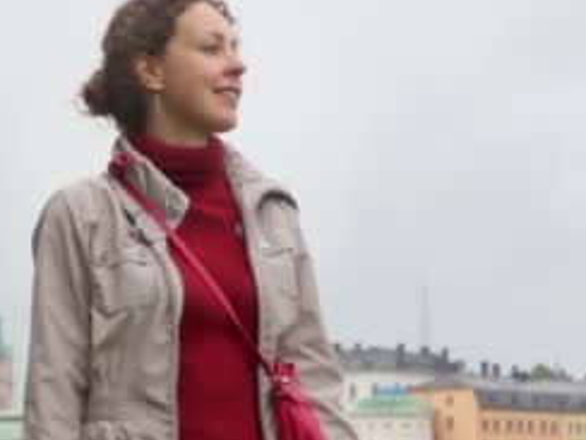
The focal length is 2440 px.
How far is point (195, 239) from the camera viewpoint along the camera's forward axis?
5030 millimetres

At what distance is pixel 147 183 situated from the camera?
507 cm

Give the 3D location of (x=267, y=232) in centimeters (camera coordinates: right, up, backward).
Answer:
(-5, -3, -511)

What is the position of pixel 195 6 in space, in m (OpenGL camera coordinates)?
(-0.21, 0.46, -5.22)

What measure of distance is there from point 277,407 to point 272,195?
0.49 m

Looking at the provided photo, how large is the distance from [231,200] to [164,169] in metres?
0.16

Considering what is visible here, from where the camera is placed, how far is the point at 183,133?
522 cm

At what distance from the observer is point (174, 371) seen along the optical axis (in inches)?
191

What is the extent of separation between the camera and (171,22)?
521 cm

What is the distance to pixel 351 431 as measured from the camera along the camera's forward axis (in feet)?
16.7

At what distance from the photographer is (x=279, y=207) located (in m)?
5.16

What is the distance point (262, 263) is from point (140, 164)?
1.09 ft

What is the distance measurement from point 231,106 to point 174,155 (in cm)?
16

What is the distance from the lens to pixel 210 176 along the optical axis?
5162mm

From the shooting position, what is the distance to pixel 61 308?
4.92 meters

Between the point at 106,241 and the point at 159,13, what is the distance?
1.85 ft

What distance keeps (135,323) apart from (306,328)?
43 cm

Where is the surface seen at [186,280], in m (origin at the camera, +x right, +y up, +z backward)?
(-0.22, -0.12, -4.93)
